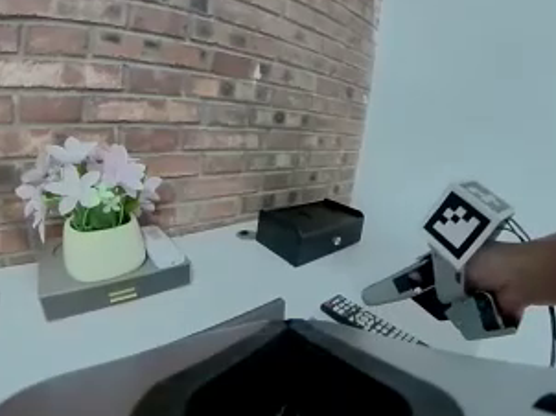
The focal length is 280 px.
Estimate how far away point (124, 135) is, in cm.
48.9
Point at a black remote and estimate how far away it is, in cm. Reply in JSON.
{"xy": [363, 321], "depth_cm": 42.4}
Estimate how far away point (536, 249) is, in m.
0.216
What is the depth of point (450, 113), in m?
0.818
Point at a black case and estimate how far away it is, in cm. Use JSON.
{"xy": [308, 231], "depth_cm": 58.1}
